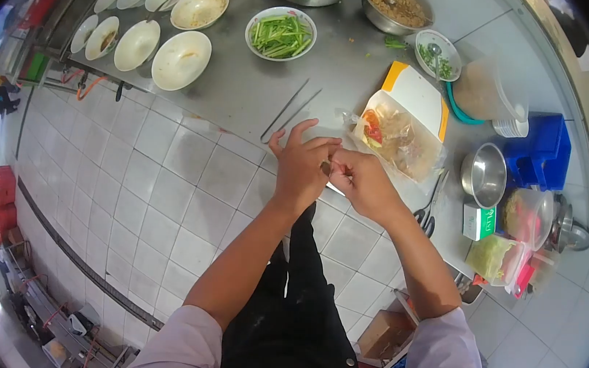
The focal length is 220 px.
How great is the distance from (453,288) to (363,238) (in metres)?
1.095

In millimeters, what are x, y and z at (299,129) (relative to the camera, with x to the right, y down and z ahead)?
(9, -98, 394)

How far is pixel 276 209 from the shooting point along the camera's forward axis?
0.373 m

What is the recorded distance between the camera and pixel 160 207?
53.82 inches

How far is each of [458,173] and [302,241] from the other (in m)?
0.855

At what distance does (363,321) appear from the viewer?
1414 mm

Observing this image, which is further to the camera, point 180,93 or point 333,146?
point 180,93

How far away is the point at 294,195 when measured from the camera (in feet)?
1.212

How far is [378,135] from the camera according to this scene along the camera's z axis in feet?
1.474

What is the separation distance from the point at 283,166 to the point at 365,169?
14.4 centimetres

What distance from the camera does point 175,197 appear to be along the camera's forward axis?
1.352 metres

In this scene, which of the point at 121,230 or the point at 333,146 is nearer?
the point at 333,146

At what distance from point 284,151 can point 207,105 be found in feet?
0.782

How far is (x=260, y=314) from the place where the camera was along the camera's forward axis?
604 mm

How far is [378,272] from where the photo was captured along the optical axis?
1.404 m

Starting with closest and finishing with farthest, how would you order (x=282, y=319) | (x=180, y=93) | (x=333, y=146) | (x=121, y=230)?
1. (x=333, y=146)
2. (x=180, y=93)
3. (x=282, y=319)
4. (x=121, y=230)

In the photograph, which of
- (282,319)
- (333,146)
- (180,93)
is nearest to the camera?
(333,146)

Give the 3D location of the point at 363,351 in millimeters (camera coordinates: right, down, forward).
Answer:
(566, 1314, 1351)

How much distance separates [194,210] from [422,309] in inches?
54.83

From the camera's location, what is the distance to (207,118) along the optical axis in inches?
18.69

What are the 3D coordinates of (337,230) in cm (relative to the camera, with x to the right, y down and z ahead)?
(27.0, 28.6, 136.2)

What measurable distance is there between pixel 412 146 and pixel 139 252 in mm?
1885

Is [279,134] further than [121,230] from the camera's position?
No
